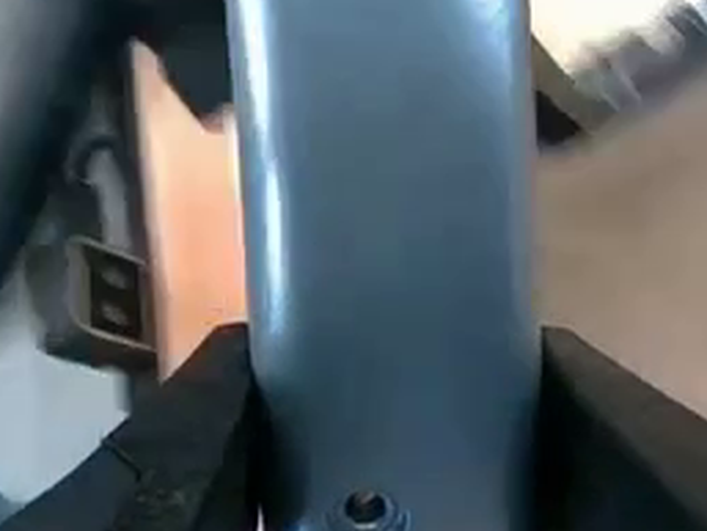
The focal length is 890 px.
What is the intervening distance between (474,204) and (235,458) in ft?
0.101

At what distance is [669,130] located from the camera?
0.206 meters

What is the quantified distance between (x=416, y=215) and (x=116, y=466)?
0.034m

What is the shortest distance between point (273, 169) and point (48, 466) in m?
1.562

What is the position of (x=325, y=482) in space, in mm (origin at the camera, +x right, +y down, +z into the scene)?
(-3, 21, 89)

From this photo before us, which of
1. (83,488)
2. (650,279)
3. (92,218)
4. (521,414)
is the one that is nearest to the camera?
(83,488)

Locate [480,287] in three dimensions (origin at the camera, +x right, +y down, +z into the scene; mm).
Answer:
(12, 2, 84)

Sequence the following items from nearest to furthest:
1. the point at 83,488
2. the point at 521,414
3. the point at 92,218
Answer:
the point at 83,488, the point at 521,414, the point at 92,218

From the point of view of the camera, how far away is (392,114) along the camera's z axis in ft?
0.260

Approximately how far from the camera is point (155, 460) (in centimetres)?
7.1

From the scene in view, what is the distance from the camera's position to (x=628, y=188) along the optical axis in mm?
206

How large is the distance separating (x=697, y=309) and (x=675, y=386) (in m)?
0.017

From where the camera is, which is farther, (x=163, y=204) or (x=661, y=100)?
(x=163, y=204)

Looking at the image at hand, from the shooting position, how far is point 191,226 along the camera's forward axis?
0.404 m

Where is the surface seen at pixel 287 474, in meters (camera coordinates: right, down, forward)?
(-0.007, 0.021, 0.090)

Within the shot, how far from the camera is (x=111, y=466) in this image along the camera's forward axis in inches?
2.74

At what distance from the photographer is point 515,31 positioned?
3.11 inches

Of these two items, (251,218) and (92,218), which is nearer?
(251,218)

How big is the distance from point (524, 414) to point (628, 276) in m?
0.120

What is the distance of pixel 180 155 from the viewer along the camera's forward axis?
16.52 inches

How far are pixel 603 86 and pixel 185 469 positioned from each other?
17.5 cm

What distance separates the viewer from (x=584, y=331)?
0.659 ft

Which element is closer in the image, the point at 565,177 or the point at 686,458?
the point at 686,458
